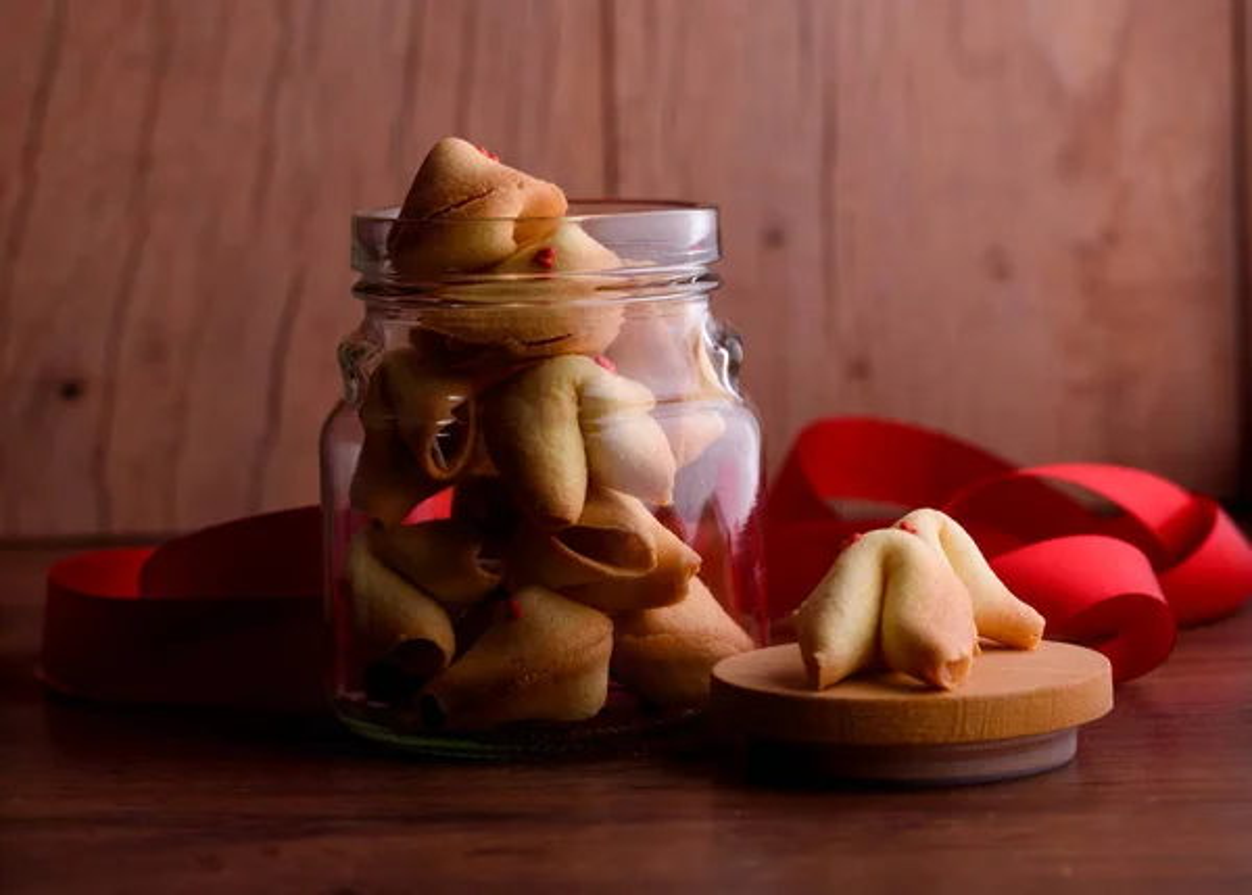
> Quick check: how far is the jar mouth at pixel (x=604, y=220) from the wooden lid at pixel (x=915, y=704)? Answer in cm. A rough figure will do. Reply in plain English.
About 13 cm apart.
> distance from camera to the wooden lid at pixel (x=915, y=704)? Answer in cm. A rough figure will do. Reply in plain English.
Approximately 66 cm.
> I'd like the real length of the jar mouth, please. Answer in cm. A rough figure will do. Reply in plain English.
8 cm end to end.
